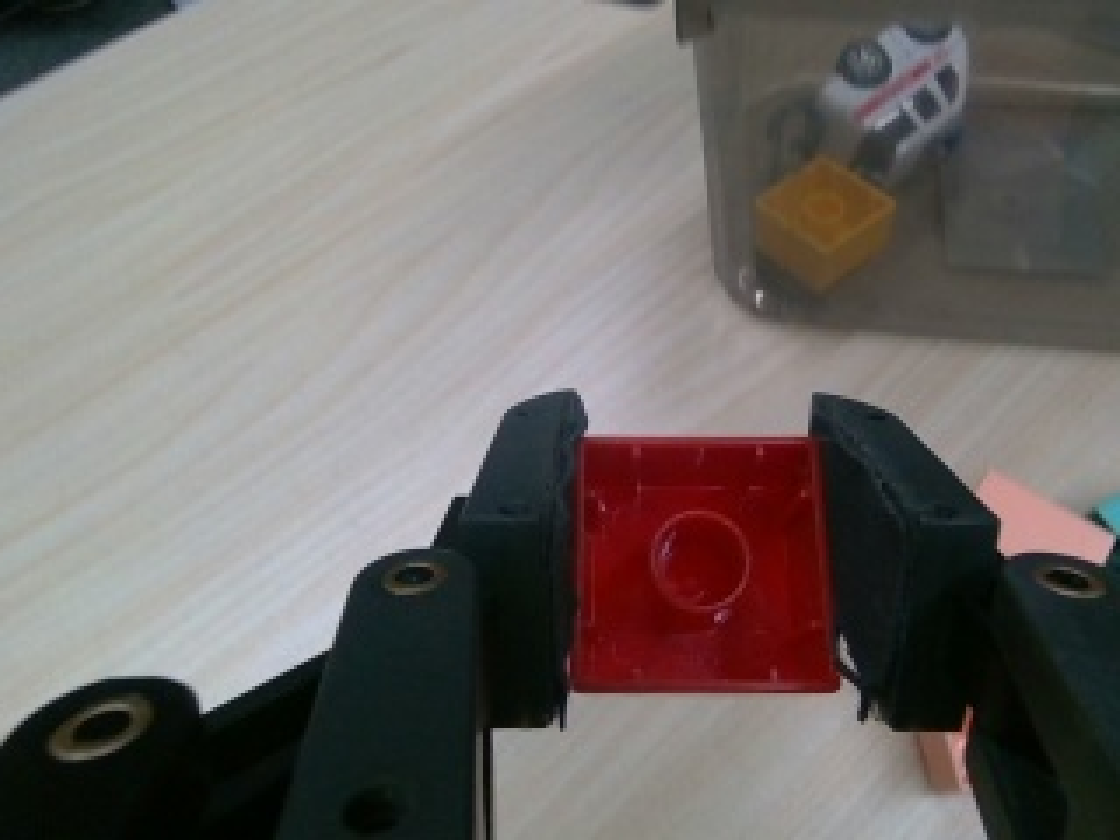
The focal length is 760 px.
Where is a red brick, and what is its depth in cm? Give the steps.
Pixel: (698, 565)
Edge pixels: (705, 439), (705, 691)
Apparent size = 691 - 439 = 252 px
Real size ≈ 3.1 cm
Depth = focal length · real size / apparent size = 760 · 3.1 / 252 = 9.3 cm
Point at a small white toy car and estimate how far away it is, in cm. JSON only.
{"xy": [901, 82], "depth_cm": 24.4}
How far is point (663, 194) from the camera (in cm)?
28.5
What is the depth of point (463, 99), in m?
0.322
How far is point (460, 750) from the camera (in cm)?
5.2
